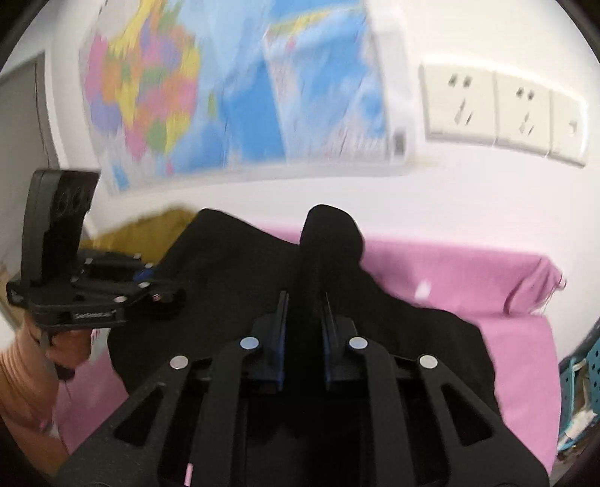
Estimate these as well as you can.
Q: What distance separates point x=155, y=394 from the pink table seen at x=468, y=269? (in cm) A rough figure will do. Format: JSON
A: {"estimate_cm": 35}
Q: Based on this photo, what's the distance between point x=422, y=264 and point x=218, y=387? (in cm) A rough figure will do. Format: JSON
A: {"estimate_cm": 30}
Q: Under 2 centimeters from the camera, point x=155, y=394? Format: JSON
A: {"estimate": false}
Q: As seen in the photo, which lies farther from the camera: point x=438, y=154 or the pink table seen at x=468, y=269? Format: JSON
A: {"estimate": "pink table seen at x=468, y=269"}
